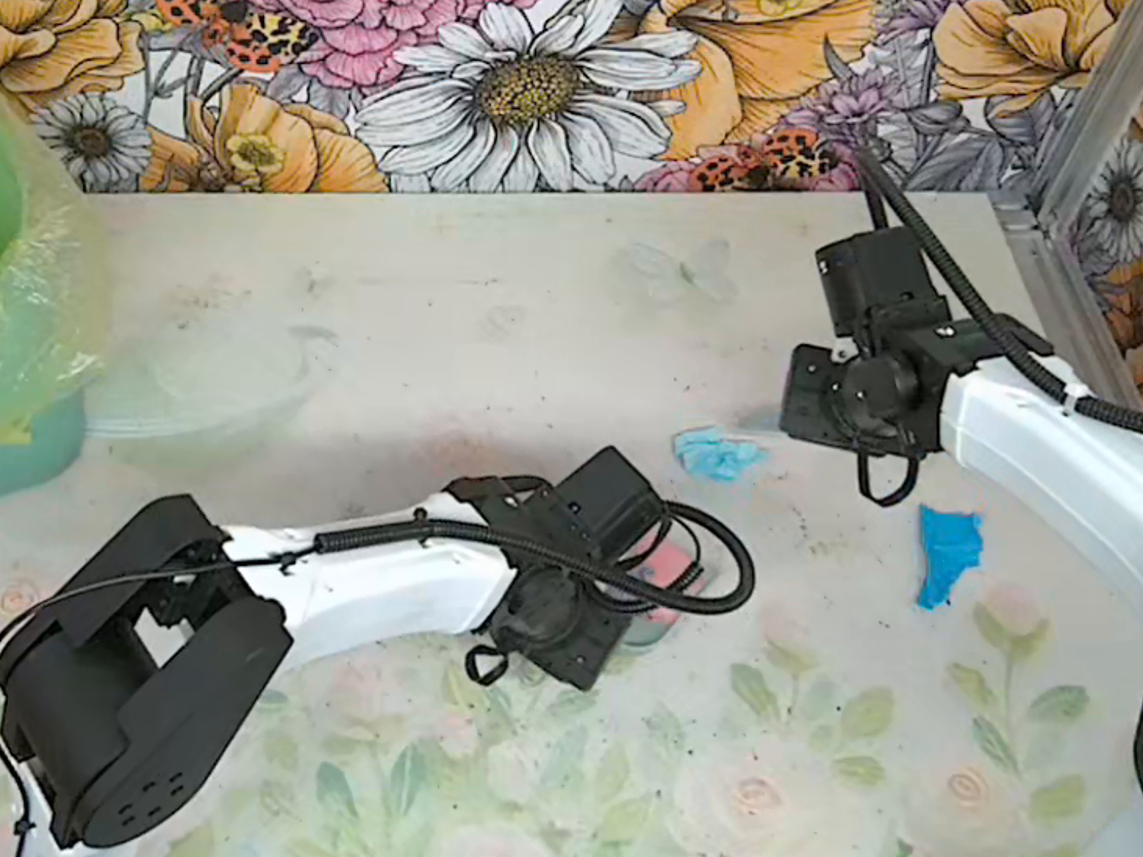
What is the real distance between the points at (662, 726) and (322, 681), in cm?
25.8
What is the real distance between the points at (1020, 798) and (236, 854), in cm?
56.4
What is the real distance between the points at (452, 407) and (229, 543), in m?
0.546
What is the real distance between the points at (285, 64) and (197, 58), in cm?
8.3
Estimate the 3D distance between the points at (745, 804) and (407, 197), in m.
0.681
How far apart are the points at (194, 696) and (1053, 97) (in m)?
1.072
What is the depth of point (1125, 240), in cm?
116.6
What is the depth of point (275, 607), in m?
0.509
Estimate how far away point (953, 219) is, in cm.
125.0
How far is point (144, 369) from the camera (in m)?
1.097
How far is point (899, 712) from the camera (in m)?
0.901
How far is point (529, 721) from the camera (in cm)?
89.4
